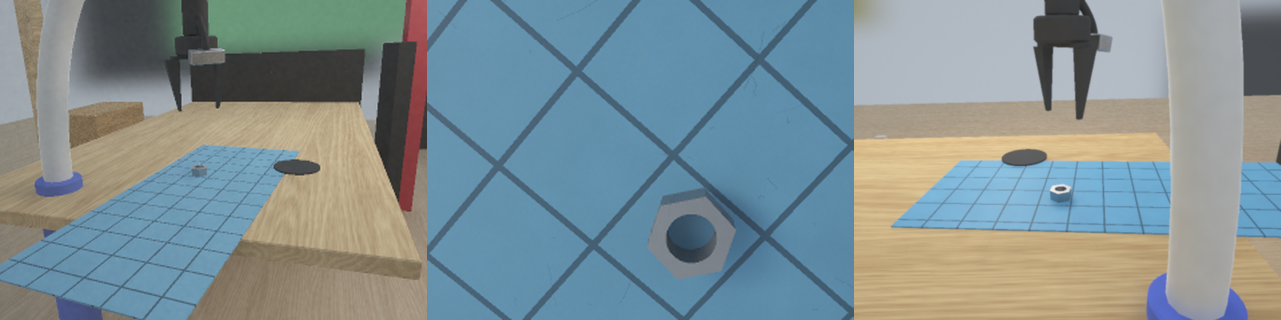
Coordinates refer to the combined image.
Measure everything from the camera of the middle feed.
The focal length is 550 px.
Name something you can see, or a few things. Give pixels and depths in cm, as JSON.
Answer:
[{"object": "nut", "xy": [696, 256], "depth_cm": 23.0}]

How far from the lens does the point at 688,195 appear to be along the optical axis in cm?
22.6

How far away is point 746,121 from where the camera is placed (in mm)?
229

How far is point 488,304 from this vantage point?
0.252 meters

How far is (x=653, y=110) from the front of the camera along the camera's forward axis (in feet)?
0.759
